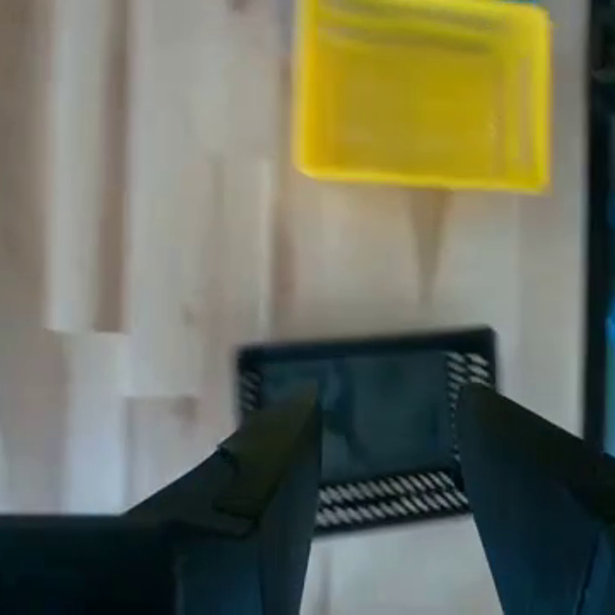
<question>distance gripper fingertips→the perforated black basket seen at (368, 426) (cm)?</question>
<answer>about 26.5 cm</answer>
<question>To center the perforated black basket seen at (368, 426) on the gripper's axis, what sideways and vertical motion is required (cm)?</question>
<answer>0.1 cm to the right, then 14.1 cm down</answer>
